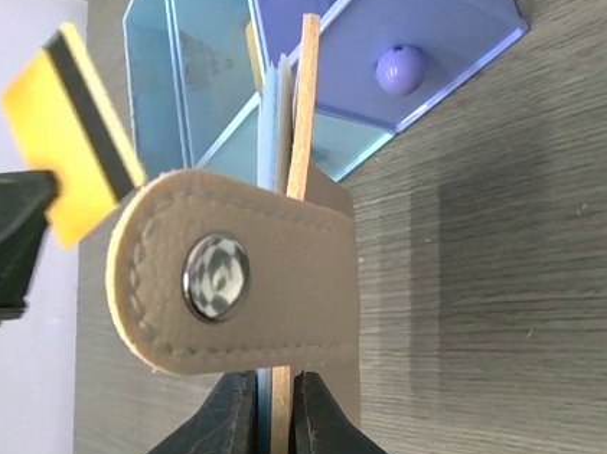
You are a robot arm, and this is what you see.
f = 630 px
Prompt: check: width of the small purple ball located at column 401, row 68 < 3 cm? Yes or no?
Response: yes

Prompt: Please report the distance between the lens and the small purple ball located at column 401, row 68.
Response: 23.7 cm

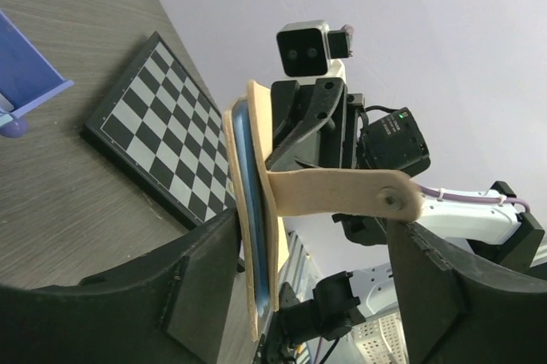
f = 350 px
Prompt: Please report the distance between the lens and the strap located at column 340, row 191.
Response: 12.4 cm

